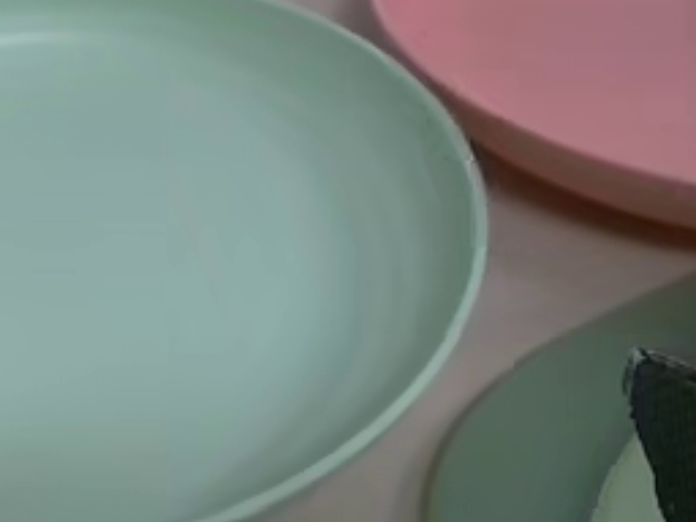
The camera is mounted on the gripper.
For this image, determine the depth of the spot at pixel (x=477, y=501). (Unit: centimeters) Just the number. 19.2
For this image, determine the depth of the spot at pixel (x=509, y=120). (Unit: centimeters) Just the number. 25.3
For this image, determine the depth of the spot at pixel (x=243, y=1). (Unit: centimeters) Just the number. 29.3
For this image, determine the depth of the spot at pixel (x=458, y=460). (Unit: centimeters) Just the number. 19.9
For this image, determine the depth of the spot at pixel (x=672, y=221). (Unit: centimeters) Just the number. 25.0
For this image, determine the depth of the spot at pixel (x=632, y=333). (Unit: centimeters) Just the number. 22.8
